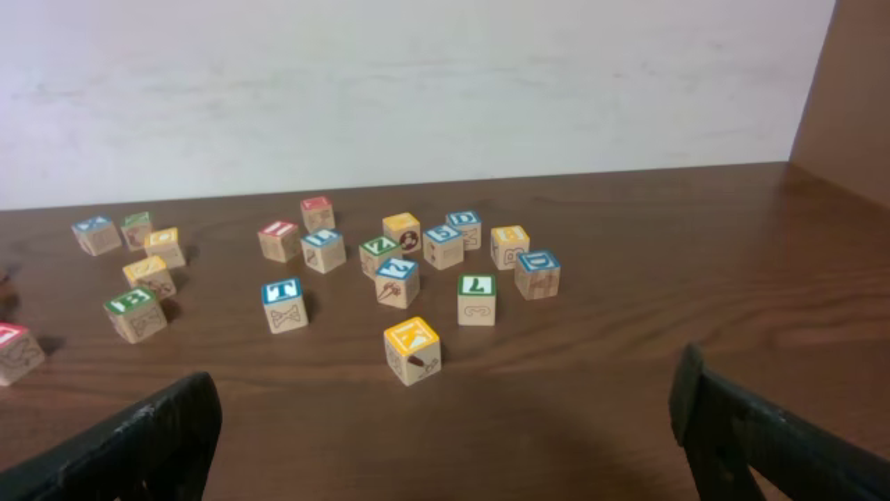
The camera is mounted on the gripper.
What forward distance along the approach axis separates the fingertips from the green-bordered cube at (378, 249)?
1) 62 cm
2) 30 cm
2
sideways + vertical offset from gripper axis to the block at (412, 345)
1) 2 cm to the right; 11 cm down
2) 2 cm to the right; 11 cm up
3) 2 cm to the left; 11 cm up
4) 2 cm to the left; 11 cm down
4
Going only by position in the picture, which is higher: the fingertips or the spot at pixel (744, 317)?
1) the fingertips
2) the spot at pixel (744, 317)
2
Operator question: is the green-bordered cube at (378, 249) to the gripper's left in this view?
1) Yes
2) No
1
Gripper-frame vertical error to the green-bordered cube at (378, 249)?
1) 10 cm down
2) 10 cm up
1
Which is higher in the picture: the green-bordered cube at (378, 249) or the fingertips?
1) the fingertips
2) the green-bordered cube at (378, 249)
2
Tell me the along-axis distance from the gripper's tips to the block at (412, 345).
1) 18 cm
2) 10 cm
1
